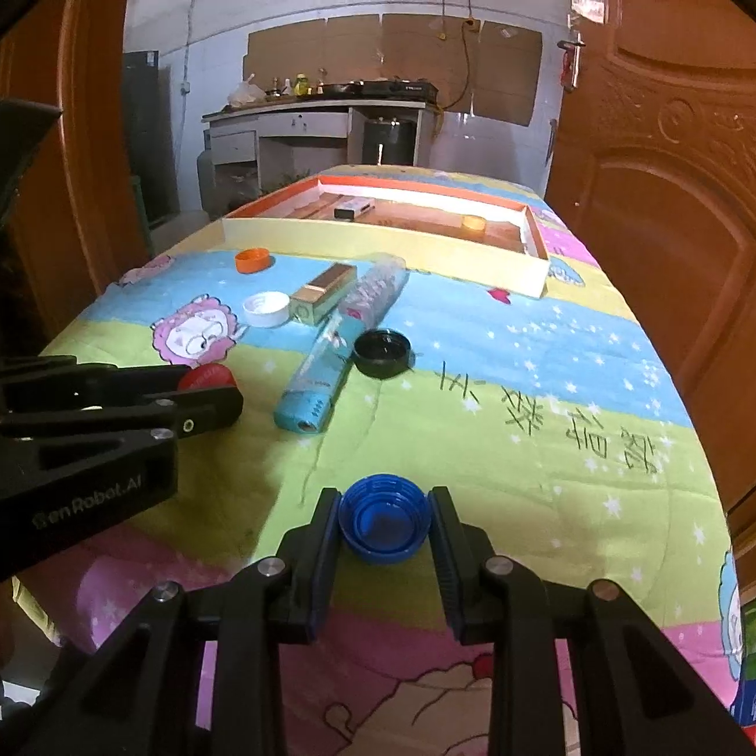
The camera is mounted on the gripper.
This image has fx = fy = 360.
Moving the blue cap at (385, 518) and the black round lid only sideways so that one eclipses the other as seen from the camera, which does the eclipsing, the black round lid or the blue cap at (385, 518)?
The blue cap.

If this photo were flipped top-to-bottom, would the black round lid appear to the left or right of the orange cap at (256, 258)?
Right.

Working left-to-right across the frame, which of the blue cap at (385, 518) and the orange cap at (256, 258) gets handled last, the orange cap at (256, 258) or the blue cap at (385, 518)?
The blue cap.

